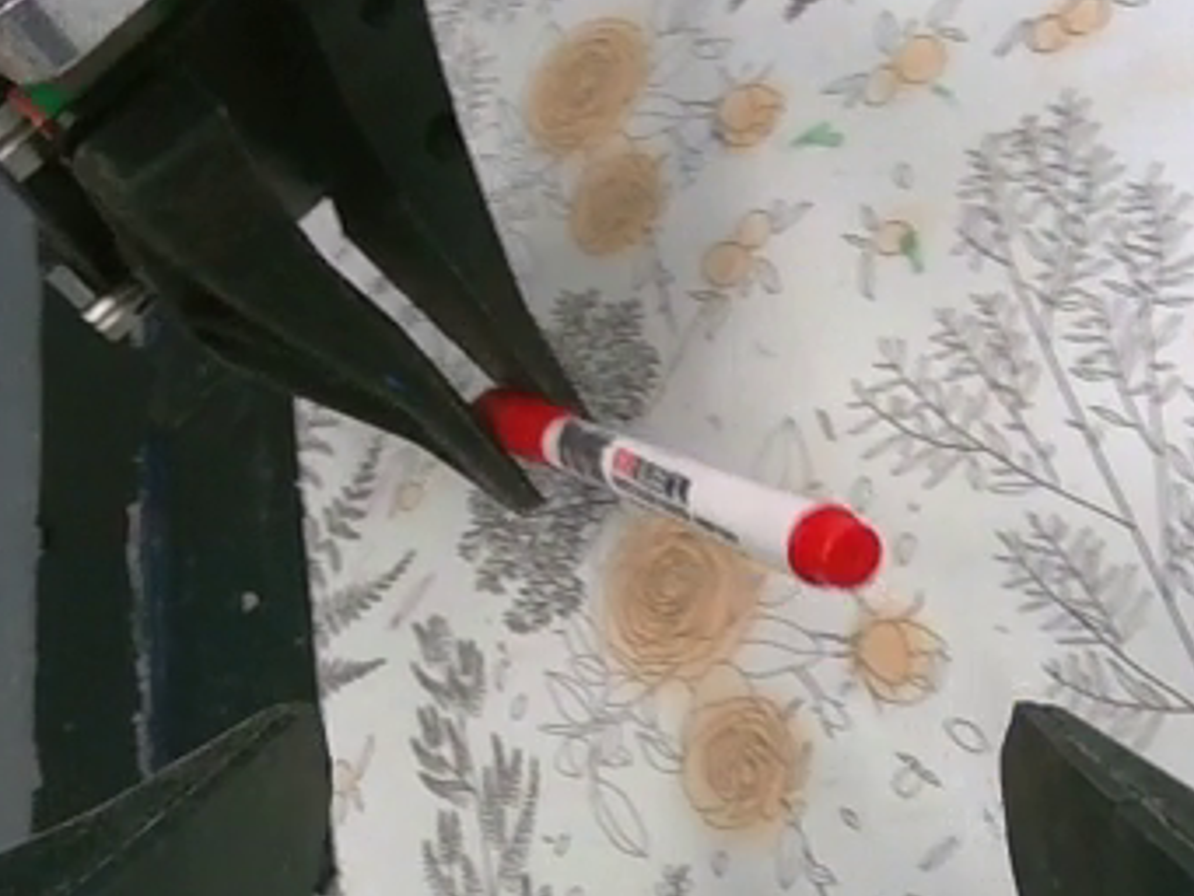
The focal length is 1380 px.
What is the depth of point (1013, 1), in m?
0.291
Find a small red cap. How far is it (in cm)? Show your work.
Location: (835, 547)
Edges: (789, 547), (880, 547)
Span in the image = 880 - 789 = 91 px
Real span ~ 1.1 cm
Distance = focal length * real span / span in the image = 1380 * 1.1 / 91 = 16.7 cm
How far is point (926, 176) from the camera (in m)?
0.291
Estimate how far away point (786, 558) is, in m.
0.176
